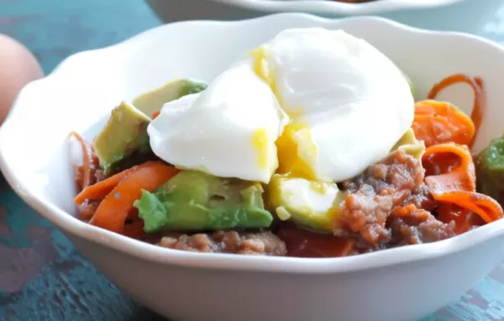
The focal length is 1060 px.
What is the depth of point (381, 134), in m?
0.31
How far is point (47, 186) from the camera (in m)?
0.32
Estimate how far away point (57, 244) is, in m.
0.35
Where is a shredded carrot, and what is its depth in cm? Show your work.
Location: (130, 194)
Opposite edges: (96, 225), (164, 163)
Apparent span = sqrt((164 - 96)^2 + (225 - 163)^2) = 92 px
Real span ≈ 2.6 cm
Distance = focal length * real span / apparent span = 1060 * 2.6 / 92 = 30.0 cm
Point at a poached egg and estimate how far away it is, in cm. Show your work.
Location: (291, 111)
Opposite edges: (150, 139), (407, 88)
Apparent span = sqrt((407 - 150)^2 + (139 - 88)^2) = 262 px
Real span ≈ 7.6 cm
Distance = focal length * real span / apparent span = 1060 * 7.6 / 262 = 30.7 cm
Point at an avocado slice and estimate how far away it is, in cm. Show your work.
Location: (203, 204)
Opposite edges: (134, 206), (262, 204)
Apparent span = sqrt((262 - 134)^2 + (206 - 204)^2) = 128 px
Real span ≈ 3.5 cm
Distance = focal length * real span / apparent span = 1060 * 3.5 / 128 = 29.0 cm
